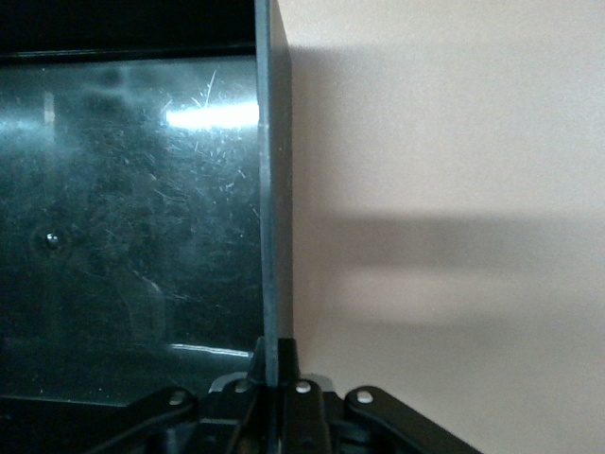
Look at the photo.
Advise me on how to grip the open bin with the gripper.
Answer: Close the fingers on either side of its upright wall and lift slowly, keeping the bin level.
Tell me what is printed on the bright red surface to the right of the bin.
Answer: The surface to the right of the bin is a plain pale beige rather than bright red, and no print is visible on it.
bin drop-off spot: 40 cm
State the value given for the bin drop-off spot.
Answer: 40 cm
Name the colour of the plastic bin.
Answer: Black
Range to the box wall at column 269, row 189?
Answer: ~11.3 centimeters
